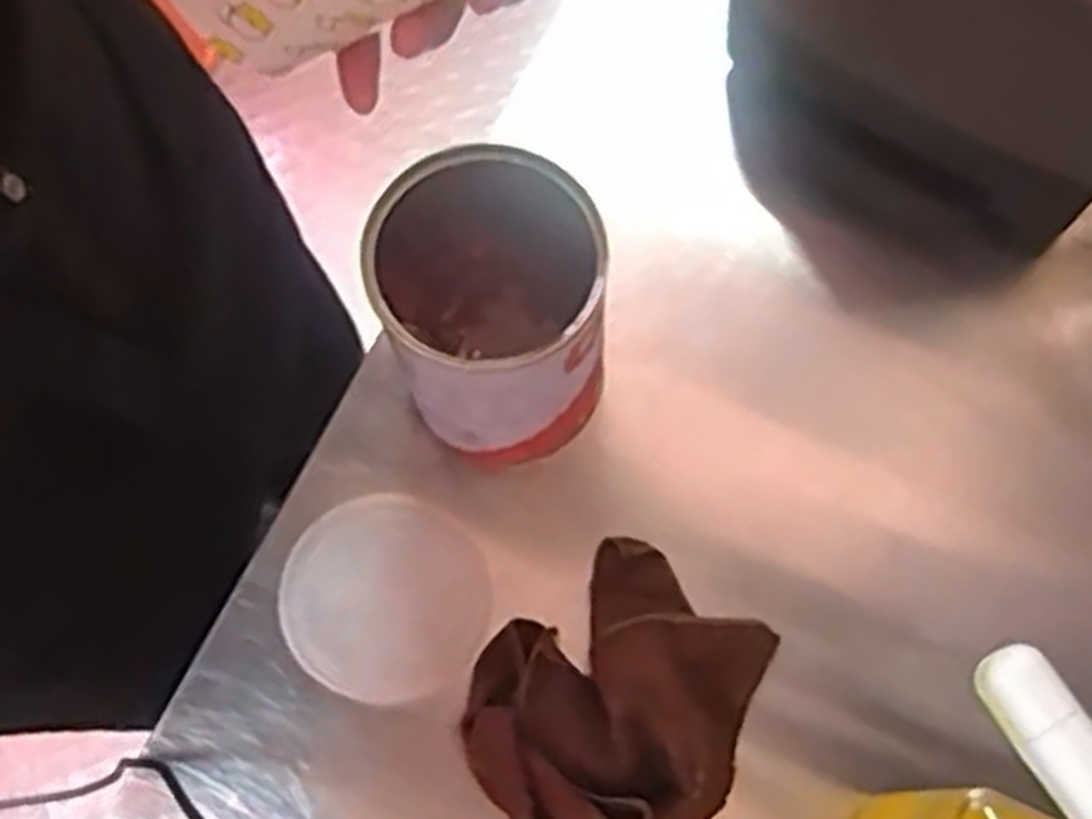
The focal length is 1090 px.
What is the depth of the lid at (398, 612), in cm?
54.3
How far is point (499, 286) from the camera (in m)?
0.457
